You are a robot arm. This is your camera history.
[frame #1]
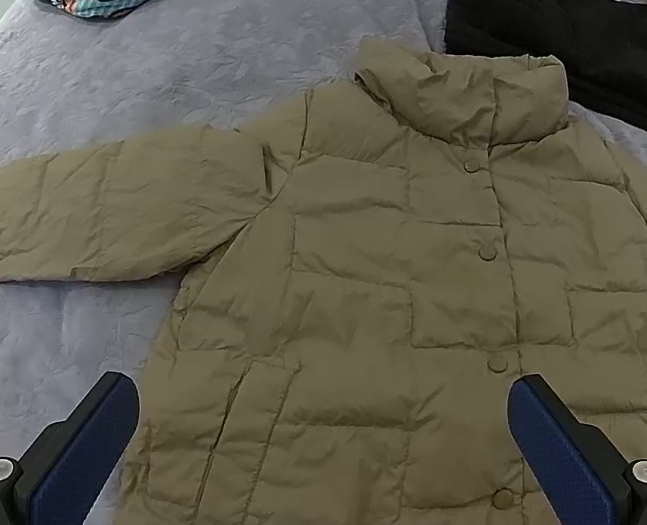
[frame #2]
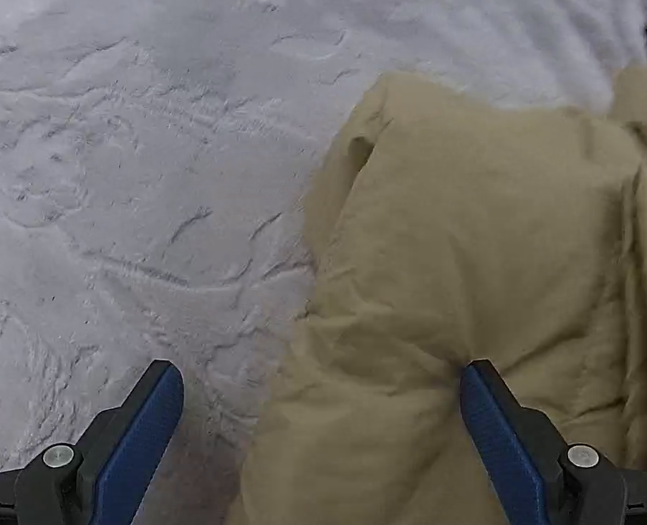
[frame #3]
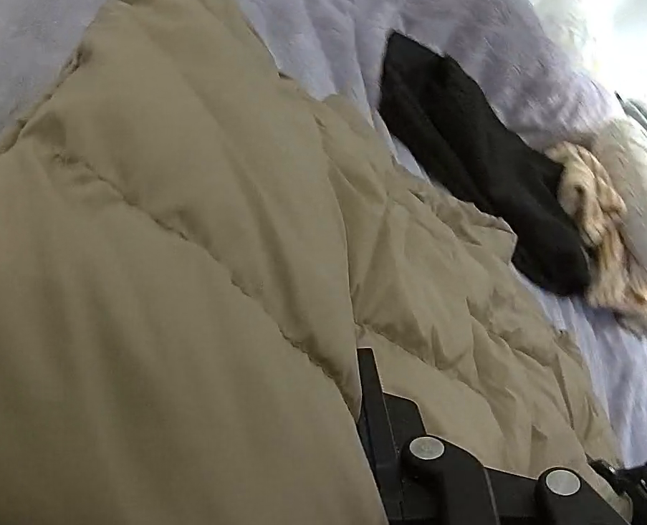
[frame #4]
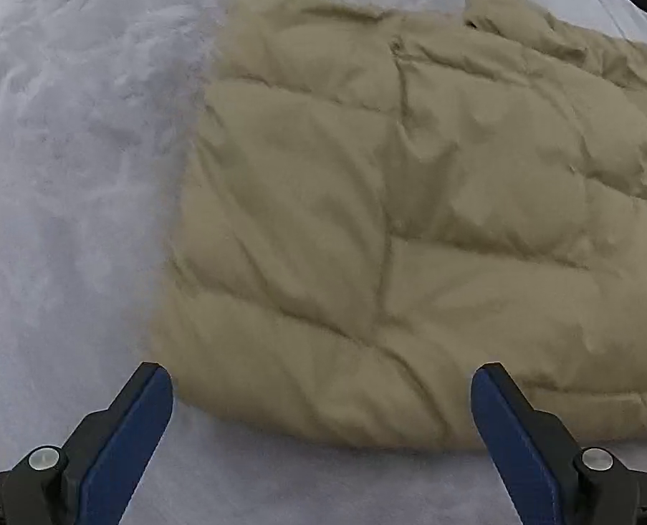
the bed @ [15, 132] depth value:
10.3 inches
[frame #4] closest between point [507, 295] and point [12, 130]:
point [507, 295]
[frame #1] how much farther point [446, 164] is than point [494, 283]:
2.4 inches
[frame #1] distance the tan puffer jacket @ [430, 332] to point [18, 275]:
16.7 inches
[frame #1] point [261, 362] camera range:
13.8 inches
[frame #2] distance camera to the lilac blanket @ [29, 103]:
5.7 inches
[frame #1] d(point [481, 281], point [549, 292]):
2.6 inches
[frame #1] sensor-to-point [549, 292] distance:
14.1 inches
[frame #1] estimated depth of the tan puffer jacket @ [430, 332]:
13.7 inches
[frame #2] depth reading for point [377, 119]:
5.2 inches
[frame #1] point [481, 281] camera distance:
14.4 inches
